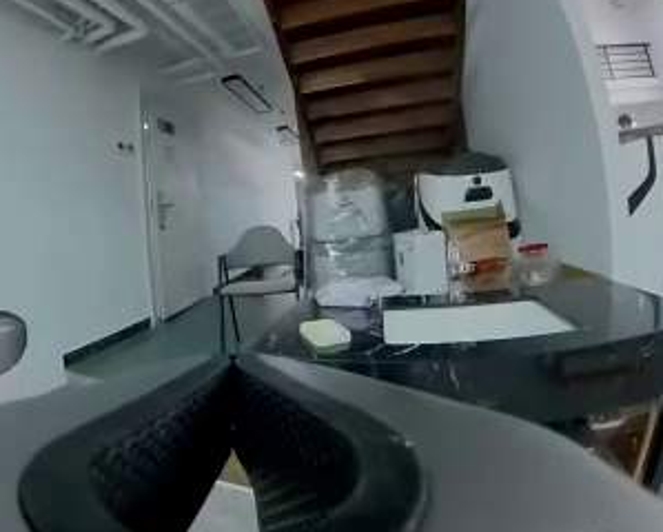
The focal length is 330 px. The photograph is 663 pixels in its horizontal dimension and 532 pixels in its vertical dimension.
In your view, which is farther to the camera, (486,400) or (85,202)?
(85,202)

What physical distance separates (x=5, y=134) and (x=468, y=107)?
129.14 inches

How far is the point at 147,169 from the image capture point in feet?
8.083

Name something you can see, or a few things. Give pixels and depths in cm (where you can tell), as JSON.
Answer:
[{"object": "wooden staircase", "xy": [373, 54], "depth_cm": 222.5}, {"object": "appliance", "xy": [477, 205], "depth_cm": 195.3}, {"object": "white sheet", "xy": [477, 324], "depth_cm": 89.6}, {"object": "chair", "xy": [262, 264]}, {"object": "dark counter", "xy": [562, 353]}]

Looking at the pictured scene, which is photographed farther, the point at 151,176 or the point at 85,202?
the point at 151,176

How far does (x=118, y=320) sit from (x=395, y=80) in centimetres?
290.1

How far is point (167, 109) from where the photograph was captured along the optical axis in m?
2.735

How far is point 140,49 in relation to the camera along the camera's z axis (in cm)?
226.5

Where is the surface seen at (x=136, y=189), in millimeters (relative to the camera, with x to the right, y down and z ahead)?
(-1584, -592, 2368)

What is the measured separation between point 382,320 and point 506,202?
143.7cm

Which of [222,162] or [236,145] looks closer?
[222,162]

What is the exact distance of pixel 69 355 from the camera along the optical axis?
1.744 m

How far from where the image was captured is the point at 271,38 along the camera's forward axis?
8.024ft

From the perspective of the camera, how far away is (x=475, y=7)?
71.83 inches

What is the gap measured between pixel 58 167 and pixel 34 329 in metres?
1.042

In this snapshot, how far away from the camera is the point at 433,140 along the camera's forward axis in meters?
3.022

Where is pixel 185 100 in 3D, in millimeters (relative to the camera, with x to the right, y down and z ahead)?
(-1514, -1756, 3026)

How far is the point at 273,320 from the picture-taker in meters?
2.888
